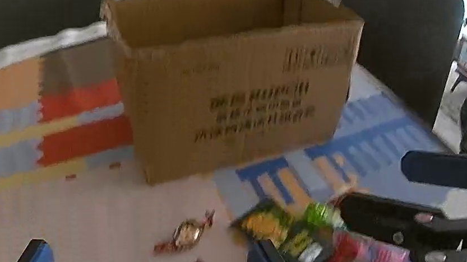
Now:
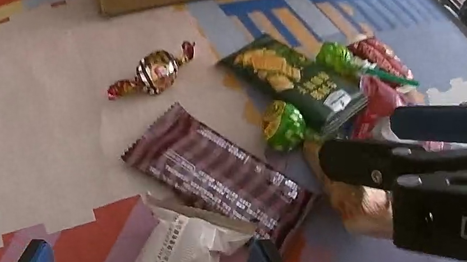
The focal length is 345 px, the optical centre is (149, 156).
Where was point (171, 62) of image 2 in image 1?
[197, 230]
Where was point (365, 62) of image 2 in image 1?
[337, 219]
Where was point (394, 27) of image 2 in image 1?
[378, 167]
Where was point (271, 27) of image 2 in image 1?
[274, 188]
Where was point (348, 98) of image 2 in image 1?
[319, 249]
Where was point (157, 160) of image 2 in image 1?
out of view
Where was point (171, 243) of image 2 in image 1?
out of view
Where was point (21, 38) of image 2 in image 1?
[87, 195]
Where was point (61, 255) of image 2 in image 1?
out of view
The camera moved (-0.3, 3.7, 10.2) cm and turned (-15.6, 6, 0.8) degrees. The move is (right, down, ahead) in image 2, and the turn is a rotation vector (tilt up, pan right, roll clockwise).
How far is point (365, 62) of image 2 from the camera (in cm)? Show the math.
Match in image 1: (337, 219)
Lens distortion: too large to triangulate
Estimated depth ≈ 19.8 cm
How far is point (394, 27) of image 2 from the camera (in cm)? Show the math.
Match in image 1: (378, 167)
Lens distortion: too large to triangulate
Estimated depth ≈ 24.0 cm
